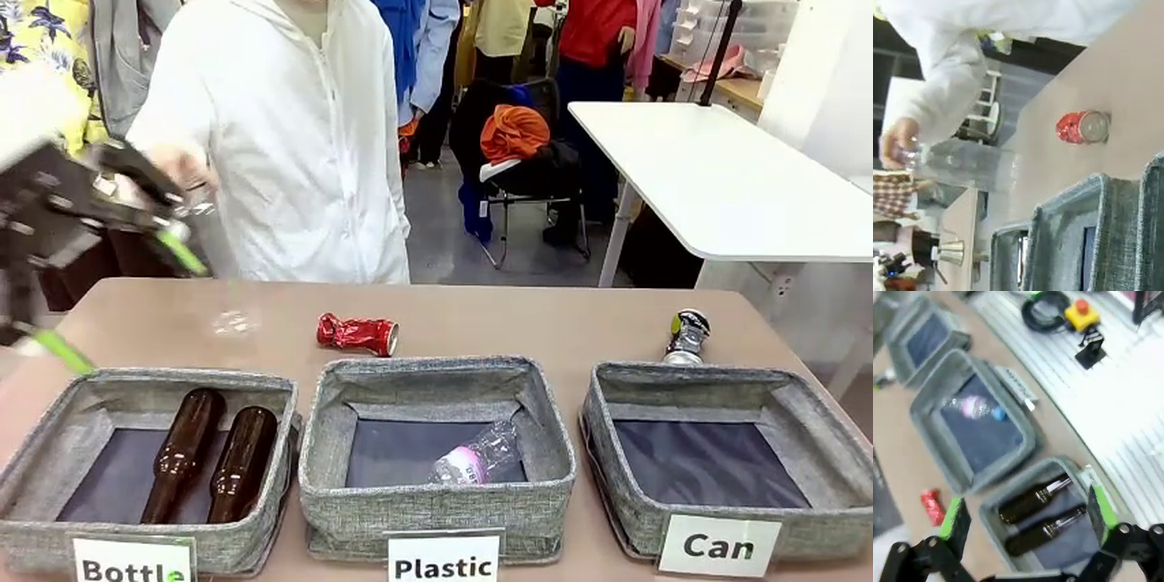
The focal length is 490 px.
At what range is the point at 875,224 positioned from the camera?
194.46 inches

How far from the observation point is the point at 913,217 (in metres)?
4.999

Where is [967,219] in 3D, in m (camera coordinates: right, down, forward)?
(-0.265, 0.367, 2.454)

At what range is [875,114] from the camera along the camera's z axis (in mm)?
5793

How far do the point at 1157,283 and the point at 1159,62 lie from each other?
1.066 feet

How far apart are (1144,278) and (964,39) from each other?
0.670 meters

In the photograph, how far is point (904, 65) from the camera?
591.6 cm

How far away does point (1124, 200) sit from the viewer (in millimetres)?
526

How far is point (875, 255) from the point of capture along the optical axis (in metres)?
4.846

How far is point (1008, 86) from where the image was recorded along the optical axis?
5.138 meters

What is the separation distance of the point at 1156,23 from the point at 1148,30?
0.84 inches

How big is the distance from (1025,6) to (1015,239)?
49.2 cm

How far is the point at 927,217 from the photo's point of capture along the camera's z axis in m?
5.008

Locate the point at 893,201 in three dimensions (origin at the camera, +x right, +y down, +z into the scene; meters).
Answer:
(-1.276, 0.533, 4.818)

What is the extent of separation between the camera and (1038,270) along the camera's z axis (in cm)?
76.4

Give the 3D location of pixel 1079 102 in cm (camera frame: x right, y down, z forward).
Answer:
(11.0, -8.1, 90.1)
